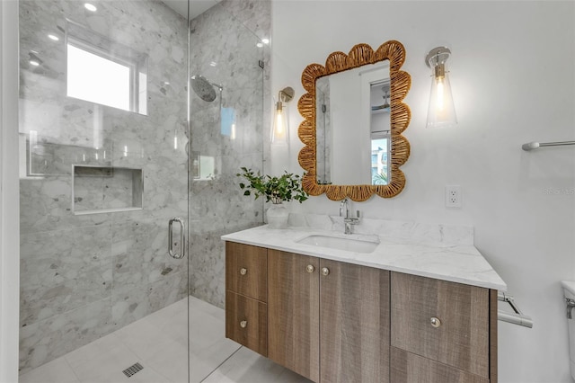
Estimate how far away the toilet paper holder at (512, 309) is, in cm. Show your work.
Edge pixels: (499, 292), (531, 328)
True size ≈ 17.7 cm
Size in the image = √((531 - 499)² + (328 - 292)²) = 48 px
Focal length ≈ 230 px
Distance from the camera = focal length · true size / size in the image = 230 · 17.7 / 48 = 84.8 cm
